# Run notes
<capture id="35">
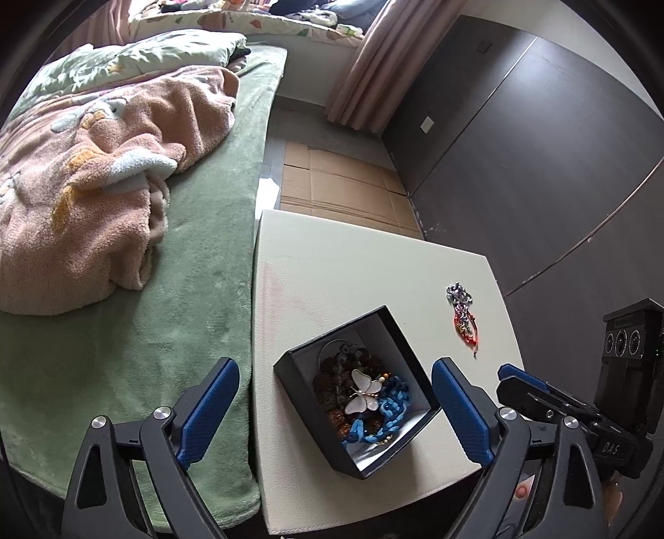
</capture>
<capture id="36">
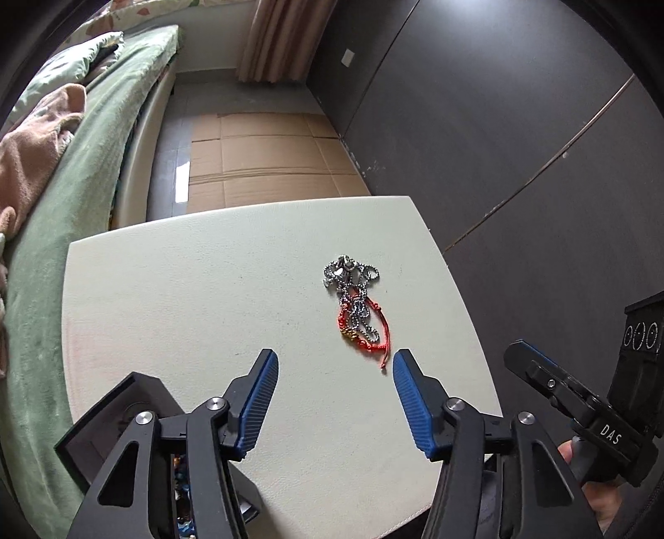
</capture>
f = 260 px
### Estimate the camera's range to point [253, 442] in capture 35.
19.2 cm.

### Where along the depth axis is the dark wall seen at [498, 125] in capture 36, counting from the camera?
43.3 cm.

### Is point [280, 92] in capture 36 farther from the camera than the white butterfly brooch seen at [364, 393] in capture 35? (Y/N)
Y.

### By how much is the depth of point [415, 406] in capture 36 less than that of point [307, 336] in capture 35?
16.6 cm.

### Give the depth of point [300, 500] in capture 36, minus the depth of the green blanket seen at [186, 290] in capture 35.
-6.6 cm.

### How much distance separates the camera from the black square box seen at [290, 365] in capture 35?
17.9 cm.

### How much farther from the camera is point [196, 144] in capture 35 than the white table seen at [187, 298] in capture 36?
9.1 cm.

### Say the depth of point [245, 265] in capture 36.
22.3 cm.

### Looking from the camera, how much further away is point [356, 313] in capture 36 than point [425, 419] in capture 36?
16.4 cm.

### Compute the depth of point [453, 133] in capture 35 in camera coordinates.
95.8 cm.

